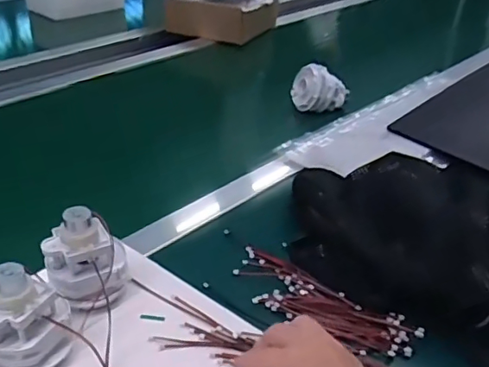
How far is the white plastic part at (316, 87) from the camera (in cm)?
82.4
